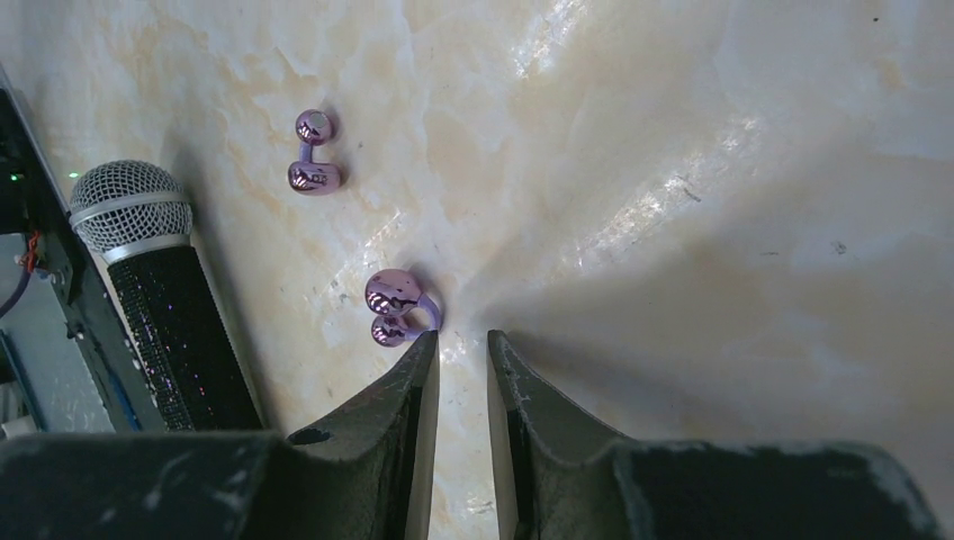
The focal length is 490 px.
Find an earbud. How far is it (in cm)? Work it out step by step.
Pixel: (313, 177)
Edge pixels: (314, 110), (314, 195)
Apparent size = 195 - 110 = 85 px
Real size: about 2.9 cm
Depth = focal length * real size / apparent size = 490 * 2.9 / 85 = 16.7 cm
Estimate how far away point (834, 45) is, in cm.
8.8
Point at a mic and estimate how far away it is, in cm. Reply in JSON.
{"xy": [131, 219], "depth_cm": 22.3}
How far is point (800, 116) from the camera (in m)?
0.093
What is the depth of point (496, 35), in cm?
12.9
